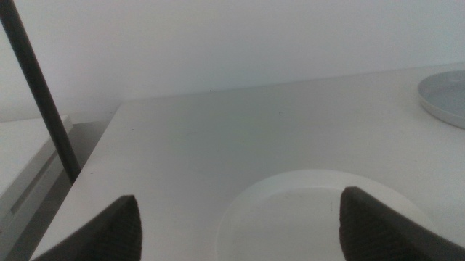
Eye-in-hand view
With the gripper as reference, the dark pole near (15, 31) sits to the left.
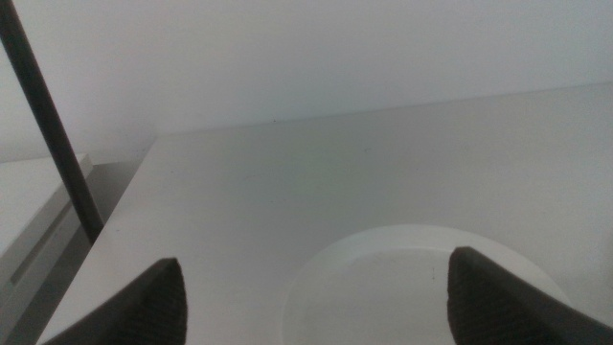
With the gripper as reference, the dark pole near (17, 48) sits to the left.
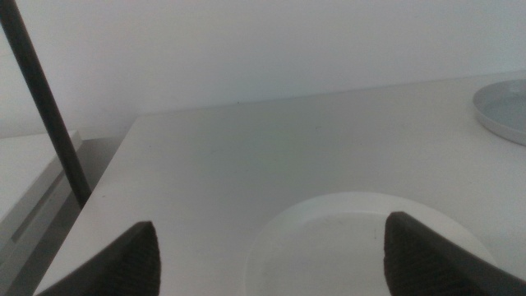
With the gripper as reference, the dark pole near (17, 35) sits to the left.
